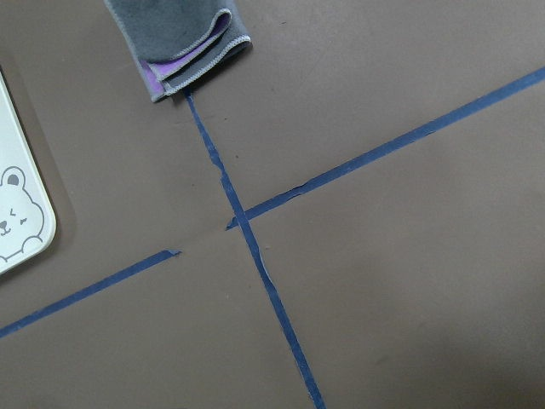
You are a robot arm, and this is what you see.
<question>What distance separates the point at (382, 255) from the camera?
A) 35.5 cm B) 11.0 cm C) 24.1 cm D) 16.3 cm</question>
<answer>A</answer>
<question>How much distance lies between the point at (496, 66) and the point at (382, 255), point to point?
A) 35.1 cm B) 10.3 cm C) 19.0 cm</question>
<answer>C</answer>
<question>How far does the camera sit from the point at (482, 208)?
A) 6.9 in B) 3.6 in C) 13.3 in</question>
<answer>C</answer>
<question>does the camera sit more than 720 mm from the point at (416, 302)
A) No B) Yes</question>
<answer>A</answer>
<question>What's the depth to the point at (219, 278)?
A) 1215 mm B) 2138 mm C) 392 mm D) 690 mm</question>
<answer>C</answer>
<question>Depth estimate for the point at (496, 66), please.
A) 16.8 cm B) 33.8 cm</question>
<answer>B</answer>
